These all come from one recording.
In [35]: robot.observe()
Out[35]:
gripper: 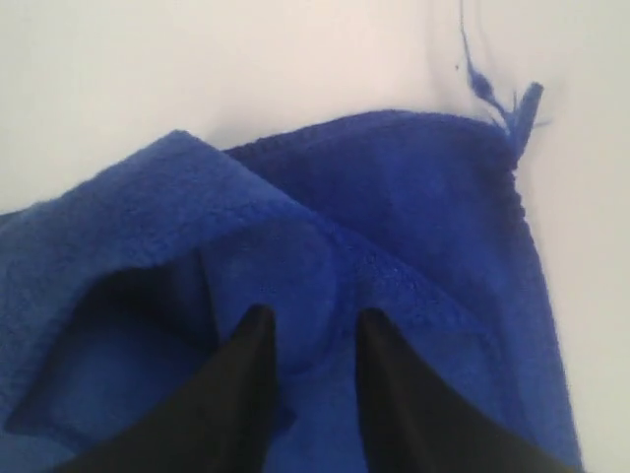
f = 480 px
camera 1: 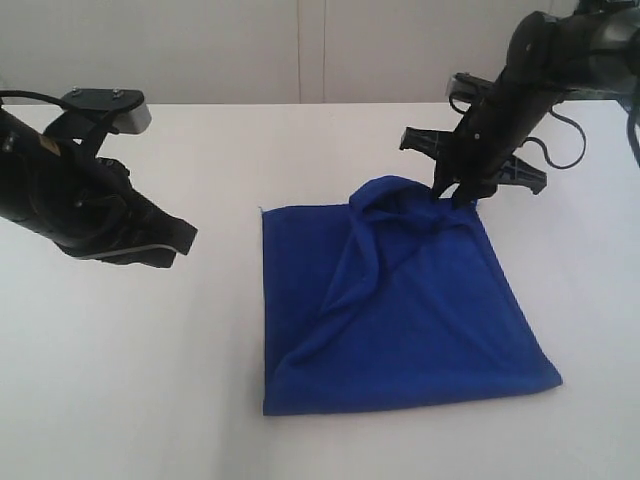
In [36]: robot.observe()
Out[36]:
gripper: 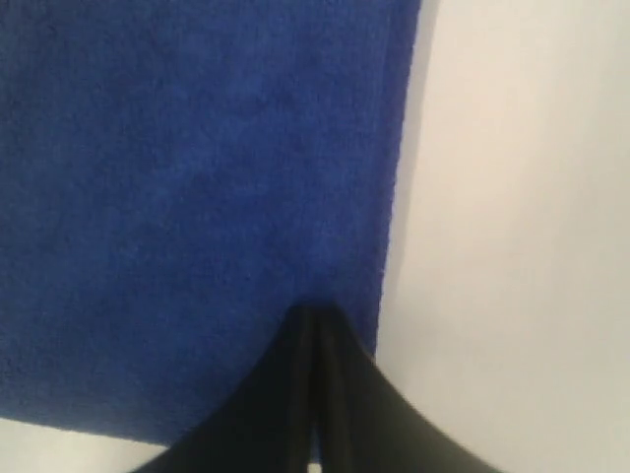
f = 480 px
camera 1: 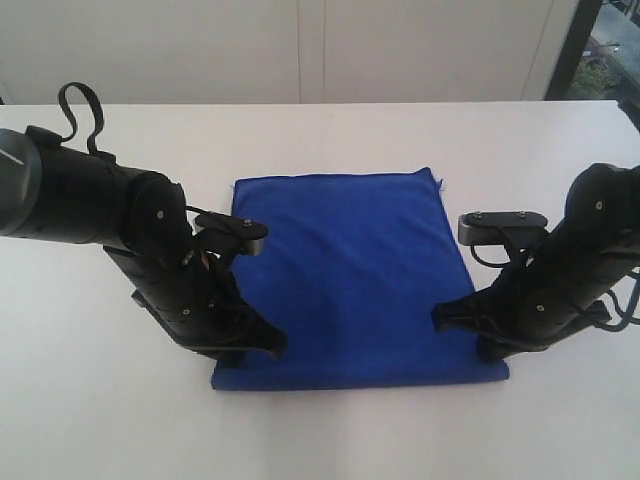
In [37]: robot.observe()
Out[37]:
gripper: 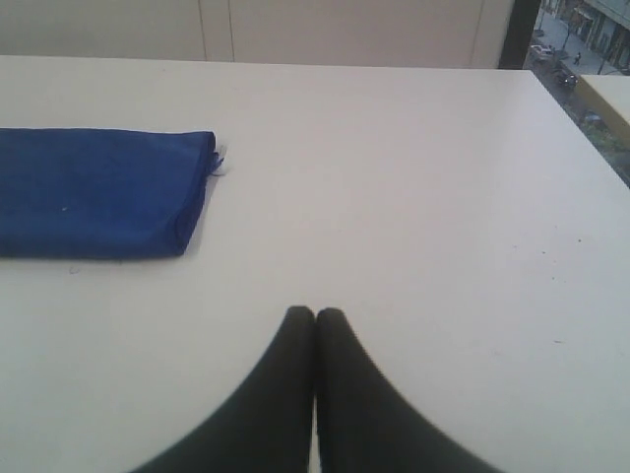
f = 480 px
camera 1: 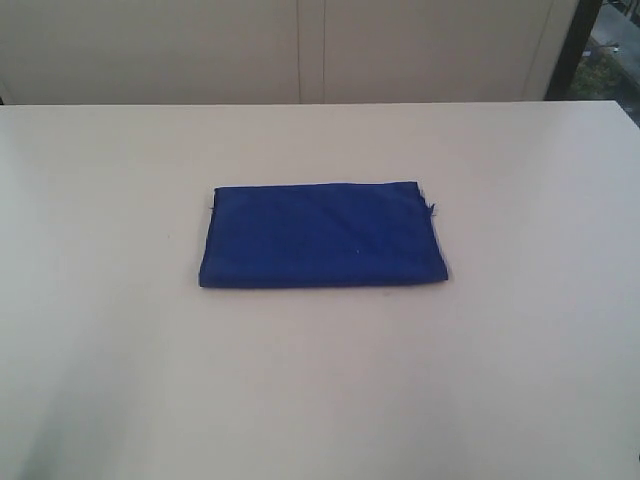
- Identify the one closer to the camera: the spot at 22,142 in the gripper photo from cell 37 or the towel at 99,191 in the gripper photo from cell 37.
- the towel at 99,191 in the gripper photo from cell 37
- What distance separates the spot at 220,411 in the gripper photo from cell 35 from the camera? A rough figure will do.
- 73 mm
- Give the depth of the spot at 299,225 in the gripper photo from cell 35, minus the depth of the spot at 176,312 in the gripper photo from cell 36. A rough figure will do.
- 22 mm
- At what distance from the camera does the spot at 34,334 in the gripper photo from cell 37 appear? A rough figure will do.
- 312 mm
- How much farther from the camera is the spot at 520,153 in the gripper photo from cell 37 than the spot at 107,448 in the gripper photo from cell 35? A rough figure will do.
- 434 mm
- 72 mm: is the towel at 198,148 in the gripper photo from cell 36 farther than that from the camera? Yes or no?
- yes
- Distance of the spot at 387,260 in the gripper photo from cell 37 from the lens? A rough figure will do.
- 369 mm
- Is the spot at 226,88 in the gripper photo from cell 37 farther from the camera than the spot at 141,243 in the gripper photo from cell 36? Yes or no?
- yes
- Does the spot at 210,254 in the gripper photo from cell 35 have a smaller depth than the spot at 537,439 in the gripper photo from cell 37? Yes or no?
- yes
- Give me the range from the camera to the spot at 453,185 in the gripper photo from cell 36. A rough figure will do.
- 116 mm
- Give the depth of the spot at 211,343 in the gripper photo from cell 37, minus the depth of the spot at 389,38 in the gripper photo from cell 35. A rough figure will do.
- 156 mm
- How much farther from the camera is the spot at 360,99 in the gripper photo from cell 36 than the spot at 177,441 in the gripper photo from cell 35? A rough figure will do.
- 49 mm
